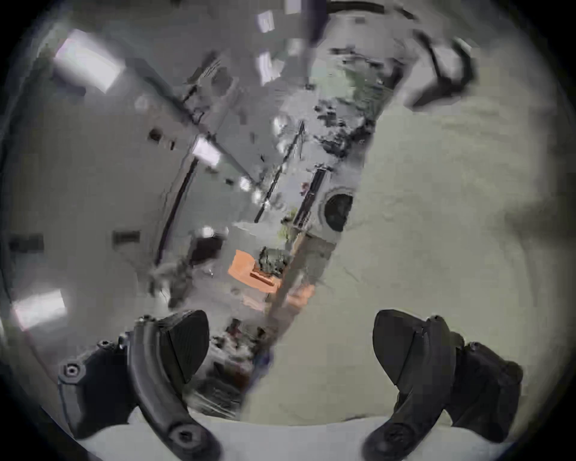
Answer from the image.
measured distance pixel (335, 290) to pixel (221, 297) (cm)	614.8
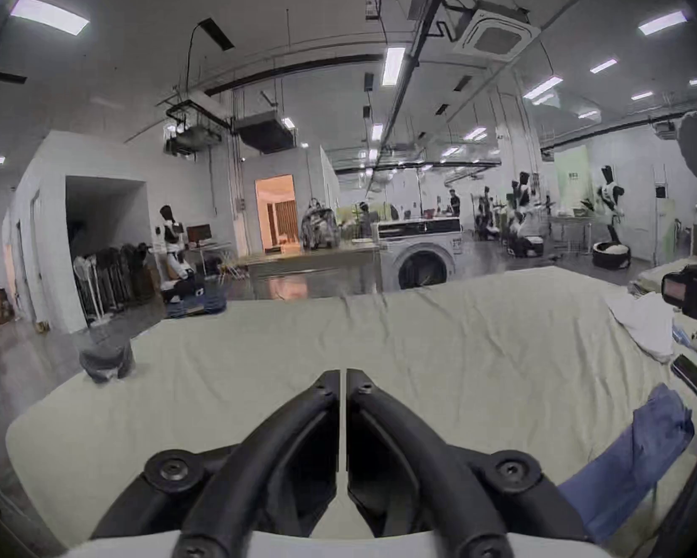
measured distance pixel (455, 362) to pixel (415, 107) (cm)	924.3
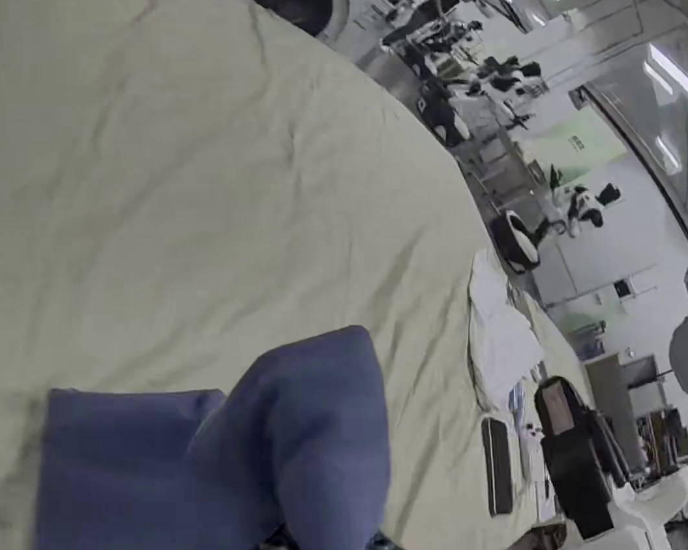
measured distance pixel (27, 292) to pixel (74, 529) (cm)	14.9
